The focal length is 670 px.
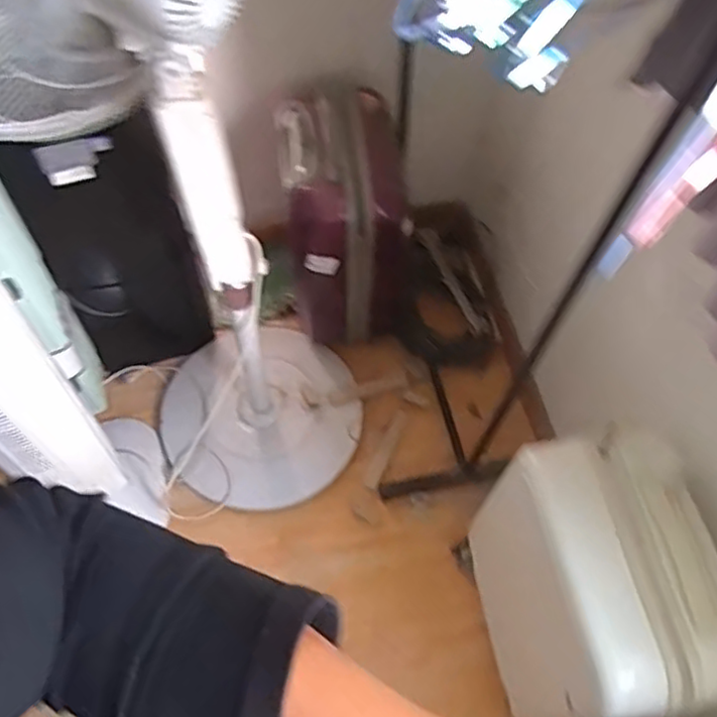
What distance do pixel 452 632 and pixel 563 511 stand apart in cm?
49.8

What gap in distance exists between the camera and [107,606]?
0.256 m

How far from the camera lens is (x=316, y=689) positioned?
0.241 m

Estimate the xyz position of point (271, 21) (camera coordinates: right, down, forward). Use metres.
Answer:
(-0.140, -0.545, 1.076)

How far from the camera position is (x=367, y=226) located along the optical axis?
3.835 ft

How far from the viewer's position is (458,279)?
1652mm

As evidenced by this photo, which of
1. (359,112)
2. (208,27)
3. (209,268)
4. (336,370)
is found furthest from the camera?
(336,370)

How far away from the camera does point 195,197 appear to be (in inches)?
34.32

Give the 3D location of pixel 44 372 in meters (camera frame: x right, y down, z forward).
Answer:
(-0.446, 0.020, 0.963)

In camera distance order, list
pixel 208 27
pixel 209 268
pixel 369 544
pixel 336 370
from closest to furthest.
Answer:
pixel 208 27 < pixel 209 268 < pixel 369 544 < pixel 336 370

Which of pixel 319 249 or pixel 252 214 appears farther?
pixel 252 214

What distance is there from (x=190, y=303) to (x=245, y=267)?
46.9 centimetres

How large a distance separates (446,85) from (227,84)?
64.6cm

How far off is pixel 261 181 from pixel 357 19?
38.8 centimetres

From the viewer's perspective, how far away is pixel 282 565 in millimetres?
1315

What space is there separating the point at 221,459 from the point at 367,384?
13.72 inches

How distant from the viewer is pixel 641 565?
2.654 feet

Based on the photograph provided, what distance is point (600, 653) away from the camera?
32.09 inches

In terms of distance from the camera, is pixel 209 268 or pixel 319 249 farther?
pixel 319 249

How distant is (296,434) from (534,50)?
101.2 cm

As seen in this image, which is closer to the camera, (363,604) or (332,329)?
(363,604)

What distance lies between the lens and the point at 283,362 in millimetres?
1438

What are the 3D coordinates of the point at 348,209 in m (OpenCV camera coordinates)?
(-0.017, -0.257, 1.156)
